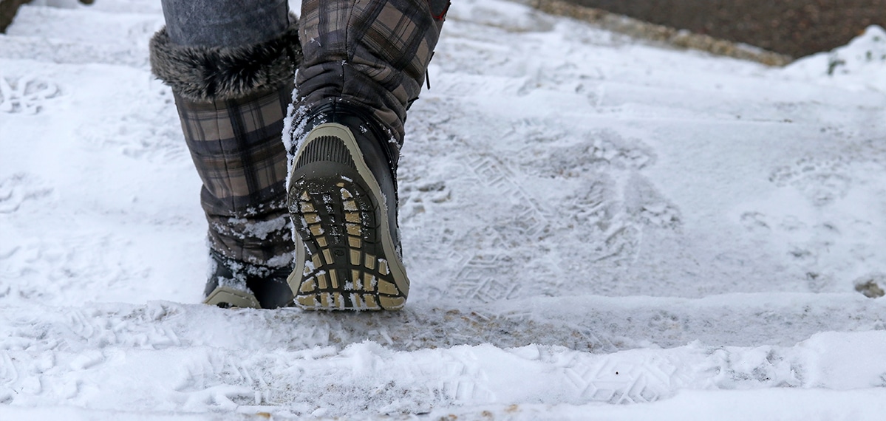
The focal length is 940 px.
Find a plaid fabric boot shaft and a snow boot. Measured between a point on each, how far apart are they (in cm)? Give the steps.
Plaid fabric boot shaft: at (239, 156), depth ≈ 89.8 cm
Snow boot: at (346, 216), depth ≈ 77.9 cm
Gap in the image plane ≈ 12.7 cm
Depth gap = 89.8 - 77.9 = 11.9 cm
Distance = √(gap in the image plane² + depth gap²) = √(12.7² + 11.9²) = 17.4 cm
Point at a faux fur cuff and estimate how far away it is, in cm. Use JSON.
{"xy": [226, 66], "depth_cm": 86.0}
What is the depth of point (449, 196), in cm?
118.9
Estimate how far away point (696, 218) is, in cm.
117.9
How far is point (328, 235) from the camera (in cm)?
79.6
